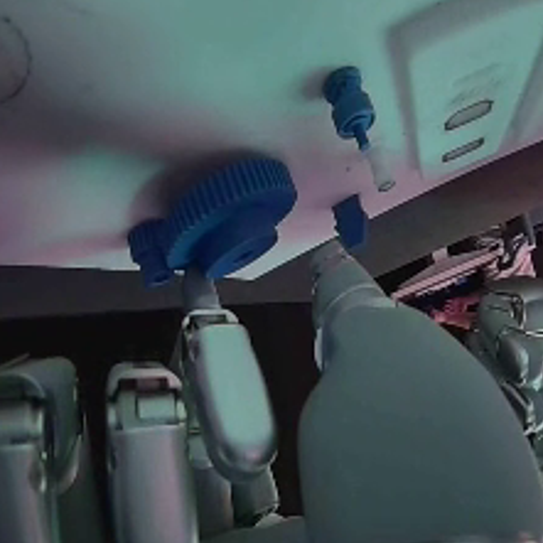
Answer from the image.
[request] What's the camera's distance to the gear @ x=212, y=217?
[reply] About 12.6 centimetres
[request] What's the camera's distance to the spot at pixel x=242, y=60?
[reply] About 8.4 centimetres
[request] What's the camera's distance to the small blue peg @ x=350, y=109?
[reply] About 9.8 centimetres
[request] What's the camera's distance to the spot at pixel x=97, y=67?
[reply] About 6.8 centimetres
